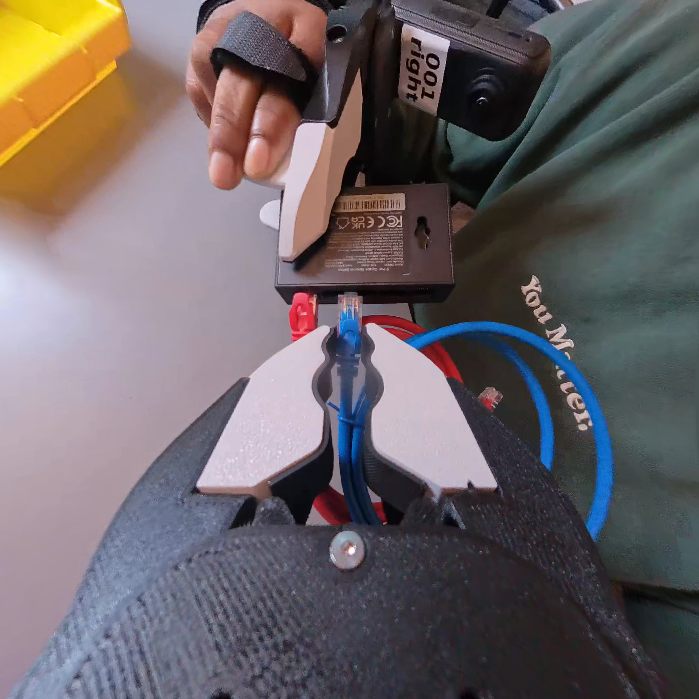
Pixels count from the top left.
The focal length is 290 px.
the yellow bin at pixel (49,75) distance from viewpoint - 8.8 in
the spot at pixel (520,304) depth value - 10.2 in
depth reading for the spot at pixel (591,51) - 8.6 in
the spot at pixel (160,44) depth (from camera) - 13.1 in
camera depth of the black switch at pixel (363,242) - 5.4 in
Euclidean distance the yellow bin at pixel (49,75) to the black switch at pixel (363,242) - 11.7 in
